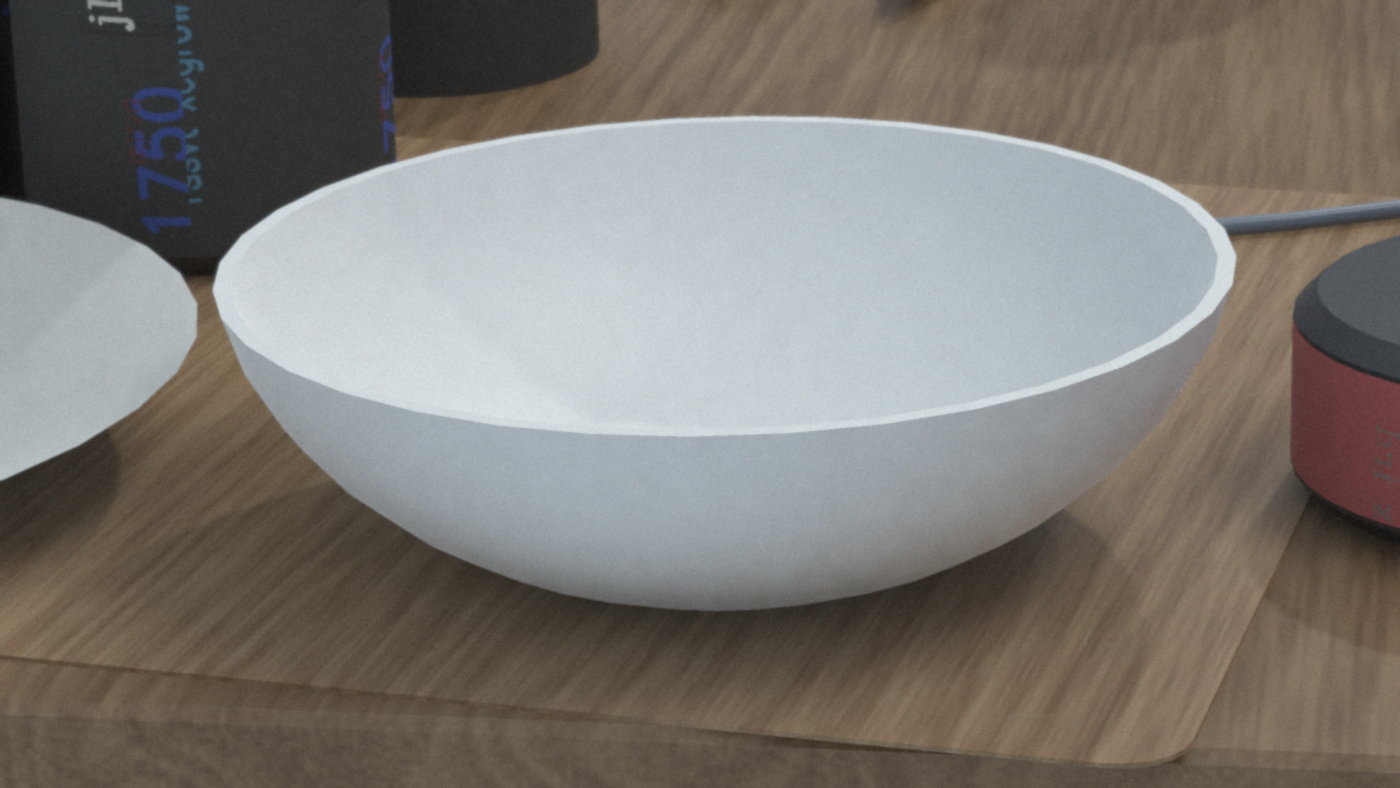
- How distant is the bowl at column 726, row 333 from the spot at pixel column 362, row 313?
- Somewhere around 2.7 inches.
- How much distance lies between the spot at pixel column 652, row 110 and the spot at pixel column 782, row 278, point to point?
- Estimated: 7.7 inches.
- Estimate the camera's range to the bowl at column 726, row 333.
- The bowl at column 726, row 333 sits about 32.0 inches away.
